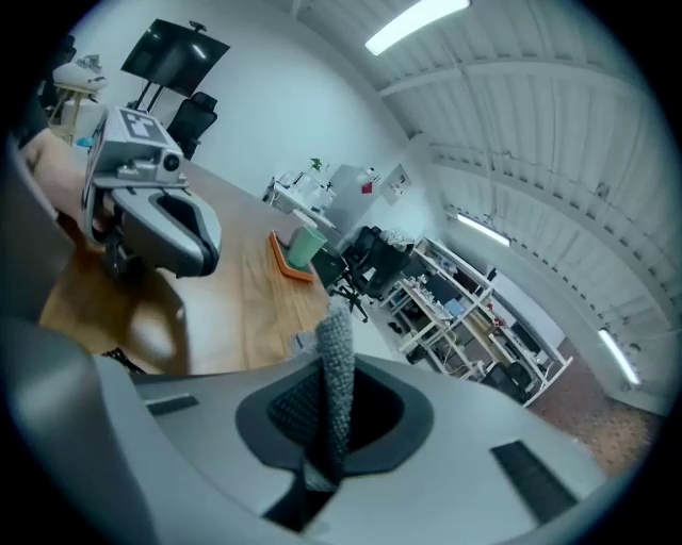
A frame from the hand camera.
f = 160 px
Tell which is farther away: pixel (304, 131) or pixel (298, 268). Pixel (304, 131).
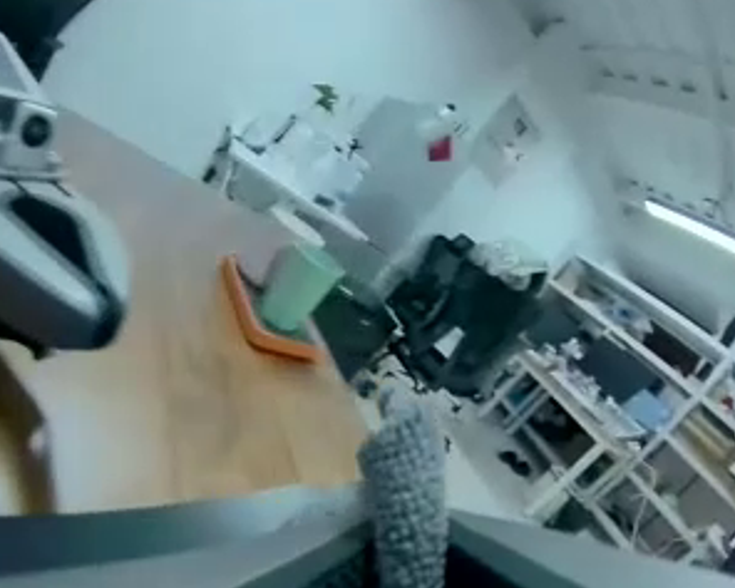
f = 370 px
Tell which is farther away: pixel (239, 152) or pixel (289, 28). Pixel (289, 28).
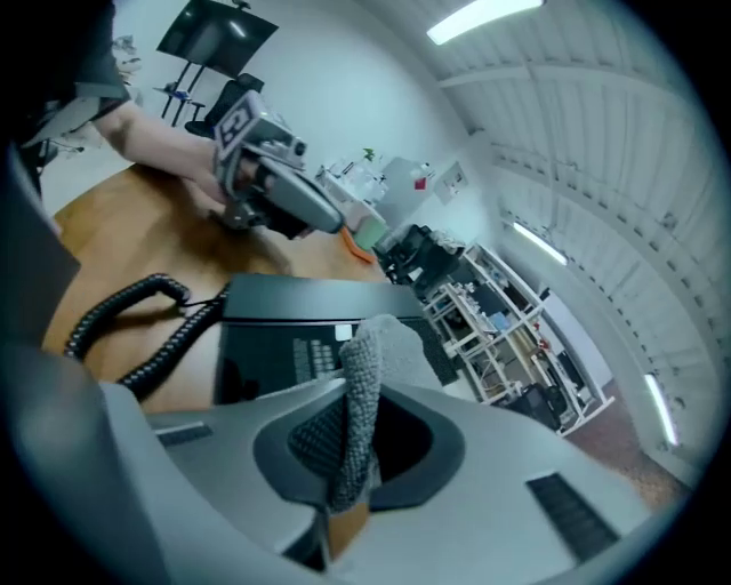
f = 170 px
Tell which is farther away: pixel (255, 231) or pixel (430, 226). Pixel (430, 226).
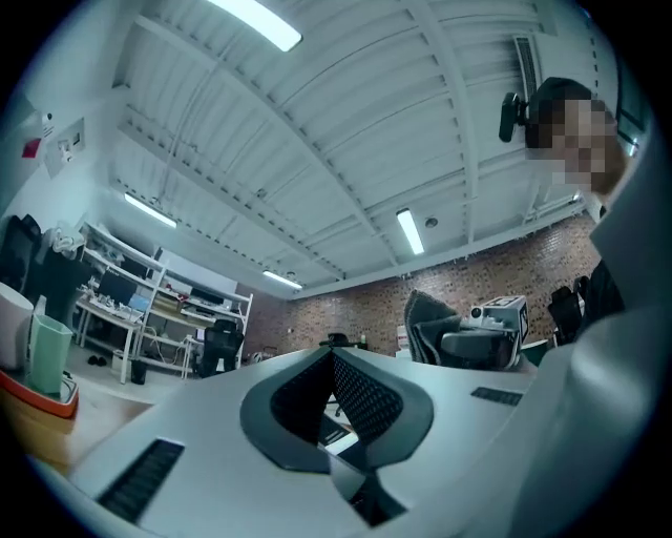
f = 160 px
Tell which is farther away: pixel (403, 302) or pixel (389, 200). Pixel (403, 302).
